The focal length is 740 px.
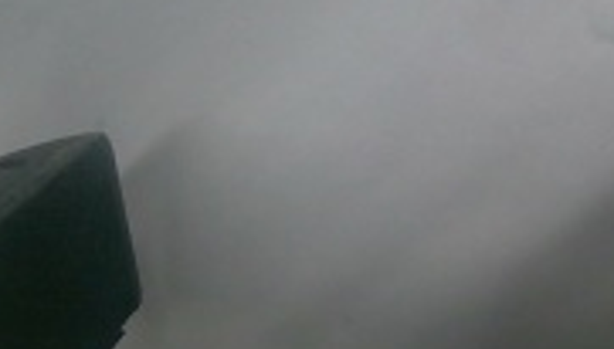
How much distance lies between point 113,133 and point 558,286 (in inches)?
2.45

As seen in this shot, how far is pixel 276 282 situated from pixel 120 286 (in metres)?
0.02

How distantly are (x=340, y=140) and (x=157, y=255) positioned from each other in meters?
0.03

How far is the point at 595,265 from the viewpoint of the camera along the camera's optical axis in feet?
0.32

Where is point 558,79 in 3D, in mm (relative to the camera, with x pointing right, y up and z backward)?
(32, 12, -92)

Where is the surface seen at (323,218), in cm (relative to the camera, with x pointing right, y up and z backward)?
(0.3, -0.6, -10.0)

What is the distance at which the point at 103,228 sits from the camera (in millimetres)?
83

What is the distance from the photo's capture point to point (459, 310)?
10.0 cm

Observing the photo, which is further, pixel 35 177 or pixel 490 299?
pixel 490 299

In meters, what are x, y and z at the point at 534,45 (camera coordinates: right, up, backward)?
(0.029, 0.017, -0.091)

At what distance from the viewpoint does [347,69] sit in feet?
0.31

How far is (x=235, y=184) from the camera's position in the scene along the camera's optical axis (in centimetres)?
10.1

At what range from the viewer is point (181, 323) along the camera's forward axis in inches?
4.17

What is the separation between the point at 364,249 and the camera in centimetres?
10.0

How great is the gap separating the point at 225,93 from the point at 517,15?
0.04m

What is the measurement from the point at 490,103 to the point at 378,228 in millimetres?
22

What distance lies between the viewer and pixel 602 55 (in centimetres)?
9.1

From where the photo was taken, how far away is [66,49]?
99 millimetres

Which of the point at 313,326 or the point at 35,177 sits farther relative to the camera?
the point at 313,326
